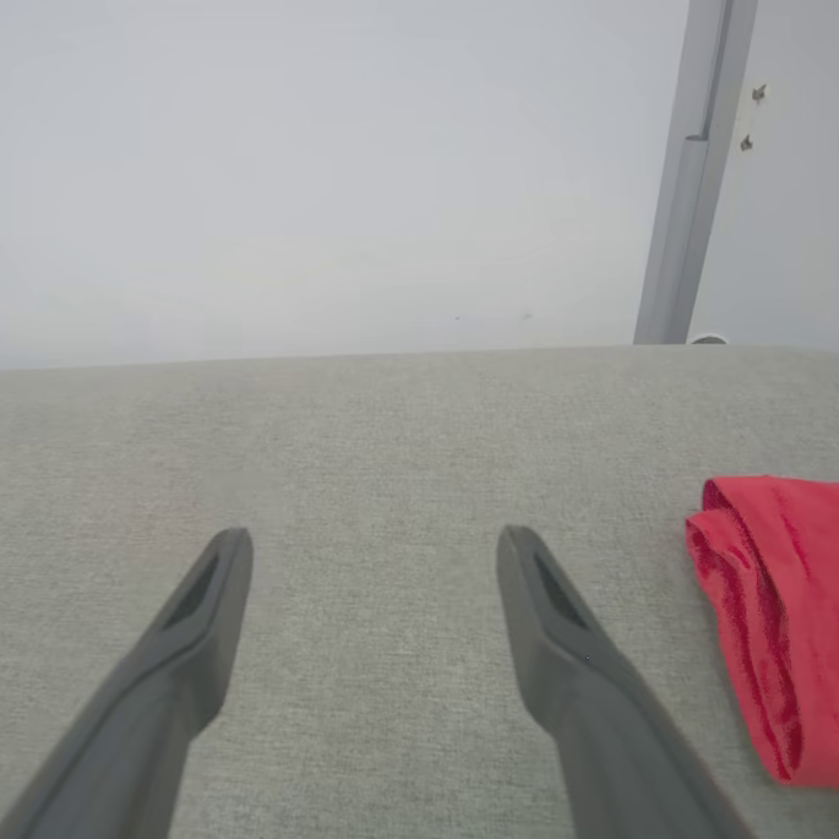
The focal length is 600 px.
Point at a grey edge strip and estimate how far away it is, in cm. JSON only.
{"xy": [717, 44], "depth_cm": 47.0}
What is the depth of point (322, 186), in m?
0.546
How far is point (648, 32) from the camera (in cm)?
46.7
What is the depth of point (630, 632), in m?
0.218
